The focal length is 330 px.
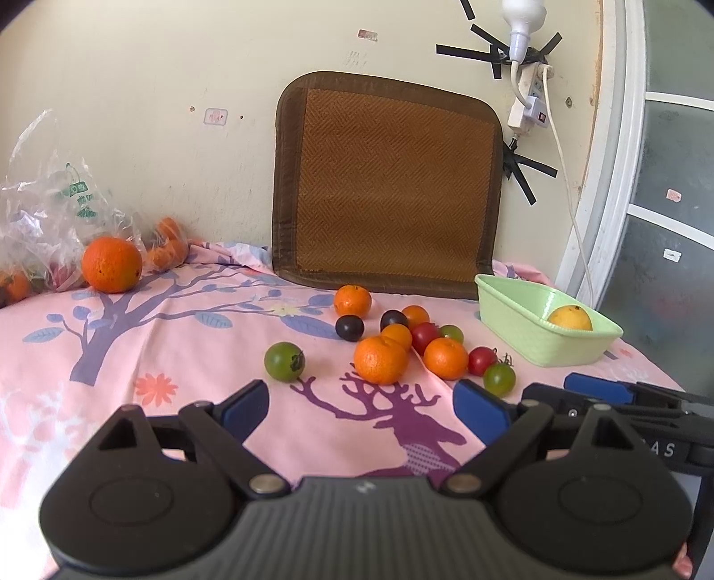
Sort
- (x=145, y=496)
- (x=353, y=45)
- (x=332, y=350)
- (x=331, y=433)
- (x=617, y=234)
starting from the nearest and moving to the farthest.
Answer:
(x=145, y=496) < (x=331, y=433) < (x=332, y=350) < (x=353, y=45) < (x=617, y=234)

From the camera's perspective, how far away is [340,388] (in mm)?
236

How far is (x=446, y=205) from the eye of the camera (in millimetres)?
519

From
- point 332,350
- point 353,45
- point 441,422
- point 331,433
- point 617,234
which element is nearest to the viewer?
point 331,433

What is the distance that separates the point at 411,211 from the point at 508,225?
229mm

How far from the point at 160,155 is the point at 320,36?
0.293m

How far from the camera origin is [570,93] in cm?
50.7

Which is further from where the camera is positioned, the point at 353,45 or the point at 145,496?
the point at 353,45

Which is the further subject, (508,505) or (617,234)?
(617,234)

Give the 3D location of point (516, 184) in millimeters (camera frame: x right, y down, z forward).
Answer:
(294, -238, 567)

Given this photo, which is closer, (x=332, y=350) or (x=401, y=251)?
(x=332, y=350)

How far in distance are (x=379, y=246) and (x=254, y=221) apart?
198 millimetres

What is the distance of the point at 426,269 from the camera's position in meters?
0.542

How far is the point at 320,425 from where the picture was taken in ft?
0.643

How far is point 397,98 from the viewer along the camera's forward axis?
1.410ft

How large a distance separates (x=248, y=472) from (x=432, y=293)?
0.450m

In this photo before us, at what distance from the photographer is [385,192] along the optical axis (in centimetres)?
48.9

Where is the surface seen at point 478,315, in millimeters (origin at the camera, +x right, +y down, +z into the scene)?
(152, 11, 433)

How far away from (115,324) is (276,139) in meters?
0.329

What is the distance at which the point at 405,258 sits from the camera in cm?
53.3

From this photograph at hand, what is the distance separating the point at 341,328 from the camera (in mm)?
297

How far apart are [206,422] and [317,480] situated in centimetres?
4.7

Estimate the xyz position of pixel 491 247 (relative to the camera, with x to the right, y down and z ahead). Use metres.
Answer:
(0.233, -0.111, 0.579)
